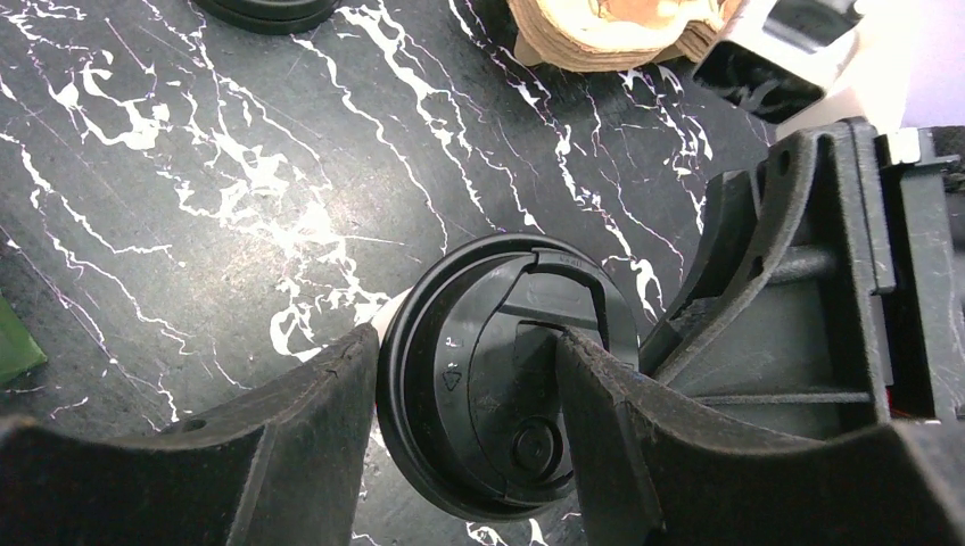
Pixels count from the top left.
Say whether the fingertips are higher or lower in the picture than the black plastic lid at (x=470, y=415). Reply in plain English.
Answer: In the picture, the fingertips appear higher than the black plastic lid at (x=470, y=415).
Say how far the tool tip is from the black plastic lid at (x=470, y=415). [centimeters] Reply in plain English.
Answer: Straight-line range from the fingertips to the black plastic lid at (x=470, y=415): 2.6 cm.
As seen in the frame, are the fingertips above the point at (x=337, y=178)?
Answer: No.
